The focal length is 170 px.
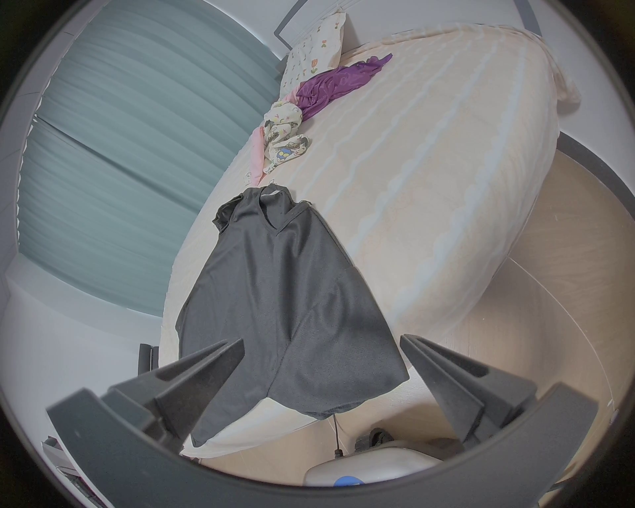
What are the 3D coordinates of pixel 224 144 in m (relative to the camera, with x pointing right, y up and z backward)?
(-0.832, 0.987, -1.256)

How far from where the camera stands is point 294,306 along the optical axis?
19.5 centimetres

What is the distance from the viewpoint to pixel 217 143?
1.223 m

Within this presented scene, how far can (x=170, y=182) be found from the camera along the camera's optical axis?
1185 millimetres

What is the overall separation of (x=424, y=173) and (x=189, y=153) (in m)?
1.768

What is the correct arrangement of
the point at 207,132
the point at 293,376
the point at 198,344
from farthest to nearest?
the point at 207,132 → the point at 198,344 → the point at 293,376

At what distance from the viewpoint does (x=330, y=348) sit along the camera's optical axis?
0.494 feet

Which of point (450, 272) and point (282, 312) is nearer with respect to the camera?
point (450, 272)

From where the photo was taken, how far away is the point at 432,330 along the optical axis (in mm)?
126

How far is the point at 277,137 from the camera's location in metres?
0.370

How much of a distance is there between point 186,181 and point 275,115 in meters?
1.469

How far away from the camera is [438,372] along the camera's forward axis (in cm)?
5.3

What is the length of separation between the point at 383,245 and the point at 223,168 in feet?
5.662

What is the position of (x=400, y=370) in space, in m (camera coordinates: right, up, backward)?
(0.071, -0.099, -0.121)

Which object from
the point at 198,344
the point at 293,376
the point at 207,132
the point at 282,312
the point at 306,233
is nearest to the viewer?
the point at 293,376

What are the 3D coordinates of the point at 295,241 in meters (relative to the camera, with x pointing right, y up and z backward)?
(-0.029, 0.018, -0.234)

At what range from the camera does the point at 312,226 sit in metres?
0.229

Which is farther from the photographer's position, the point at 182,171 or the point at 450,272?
the point at 182,171

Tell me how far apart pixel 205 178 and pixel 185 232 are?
0.602 meters

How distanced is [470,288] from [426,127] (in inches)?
7.93

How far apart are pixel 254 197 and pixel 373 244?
13.32 inches

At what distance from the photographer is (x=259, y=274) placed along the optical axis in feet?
0.888

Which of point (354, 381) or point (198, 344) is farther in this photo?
point (198, 344)
